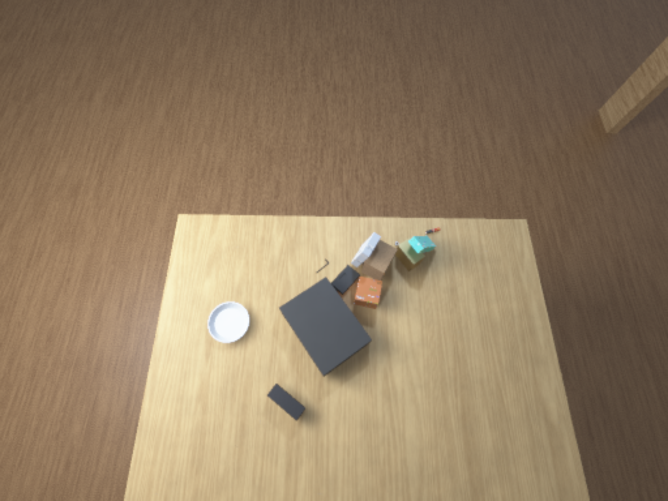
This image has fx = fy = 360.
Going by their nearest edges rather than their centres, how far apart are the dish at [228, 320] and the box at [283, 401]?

~0.148 m.

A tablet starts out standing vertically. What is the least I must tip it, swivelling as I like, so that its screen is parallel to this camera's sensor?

~67 deg.

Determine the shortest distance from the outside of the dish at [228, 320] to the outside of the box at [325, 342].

~0.082 m.

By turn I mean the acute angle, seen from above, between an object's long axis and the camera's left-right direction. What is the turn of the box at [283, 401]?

~37 deg.

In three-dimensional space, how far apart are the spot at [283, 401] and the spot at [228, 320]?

~0.253 m.

